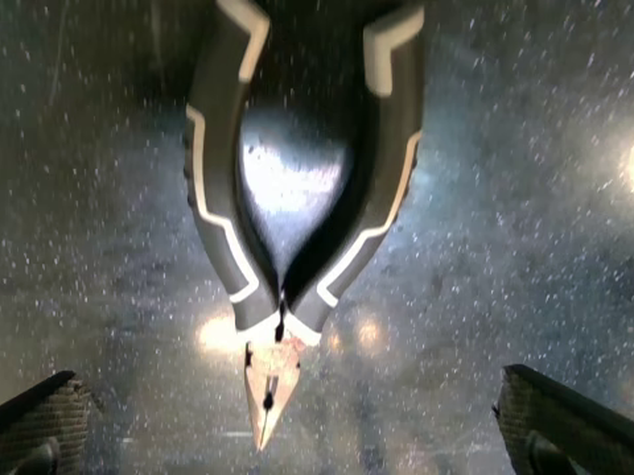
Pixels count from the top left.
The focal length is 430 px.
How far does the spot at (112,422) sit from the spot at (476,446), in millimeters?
About 162 mm.

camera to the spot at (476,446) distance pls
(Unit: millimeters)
The camera is 203 mm from the spot at (476,446).

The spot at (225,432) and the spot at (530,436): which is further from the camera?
The more distant is the spot at (225,432).

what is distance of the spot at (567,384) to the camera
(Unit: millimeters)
The depth is 184 mm.

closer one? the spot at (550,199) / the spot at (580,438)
The spot at (580,438) is closer.

